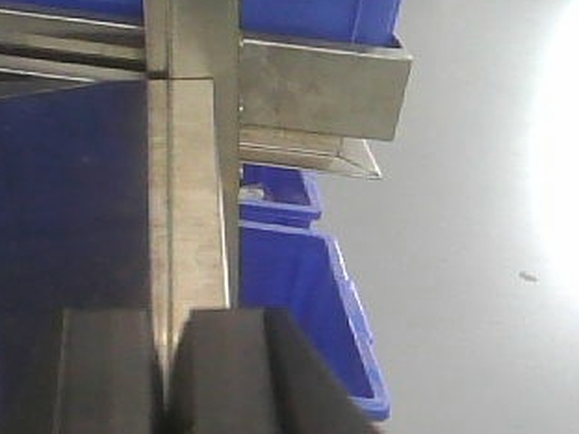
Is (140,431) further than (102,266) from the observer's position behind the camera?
No

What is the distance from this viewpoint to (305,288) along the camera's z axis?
1189mm

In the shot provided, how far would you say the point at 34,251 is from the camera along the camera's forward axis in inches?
16.04

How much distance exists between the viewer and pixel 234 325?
0.361 ft

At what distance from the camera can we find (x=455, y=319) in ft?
5.25

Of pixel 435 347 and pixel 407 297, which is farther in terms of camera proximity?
pixel 407 297

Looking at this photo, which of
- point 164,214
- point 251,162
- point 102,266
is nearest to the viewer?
point 102,266

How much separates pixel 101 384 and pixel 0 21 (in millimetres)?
572

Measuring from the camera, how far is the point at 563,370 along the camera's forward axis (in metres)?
1.50

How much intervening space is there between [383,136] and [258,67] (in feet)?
0.34

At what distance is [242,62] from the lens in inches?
25.37

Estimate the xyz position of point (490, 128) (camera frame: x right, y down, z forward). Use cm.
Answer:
(47.0, -21.2, 224.0)

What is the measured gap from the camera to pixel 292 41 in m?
0.65

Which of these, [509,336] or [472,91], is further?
[472,91]

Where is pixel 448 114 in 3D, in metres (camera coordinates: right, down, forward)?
(0.386, -0.256, 2.314)

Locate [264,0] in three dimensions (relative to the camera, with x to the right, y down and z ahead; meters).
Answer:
(-0.017, -0.155, 0.649)

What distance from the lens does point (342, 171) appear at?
27.90 inches

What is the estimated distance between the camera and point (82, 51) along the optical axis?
0.63 meters

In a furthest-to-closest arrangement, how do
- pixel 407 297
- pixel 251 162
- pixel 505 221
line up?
pixel 505 221, pixel 407 297, pixel 251 162

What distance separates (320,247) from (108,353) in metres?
1.07

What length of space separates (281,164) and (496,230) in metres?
1.21

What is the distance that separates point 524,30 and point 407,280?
1.41m

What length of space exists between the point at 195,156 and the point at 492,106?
1.94m
